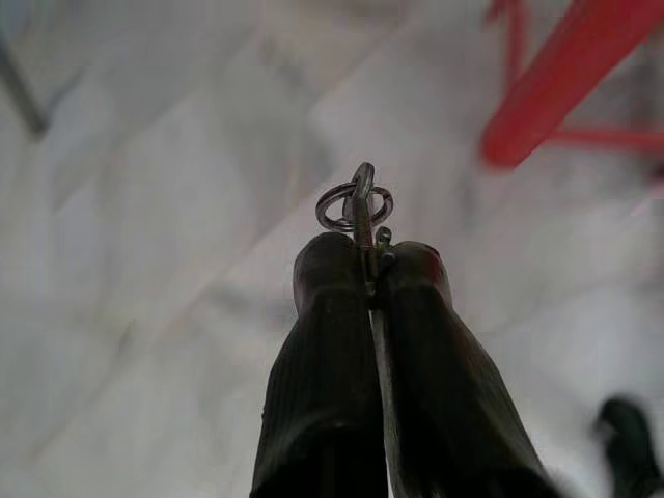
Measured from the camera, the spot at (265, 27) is 823 mm away.
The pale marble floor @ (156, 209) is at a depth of 789 mm.
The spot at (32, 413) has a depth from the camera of 760 mm.
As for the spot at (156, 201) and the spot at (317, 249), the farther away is the spot at (156, 201).
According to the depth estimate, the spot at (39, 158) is 828 mm from the camera.
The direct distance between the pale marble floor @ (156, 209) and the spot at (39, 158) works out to 278 mm.
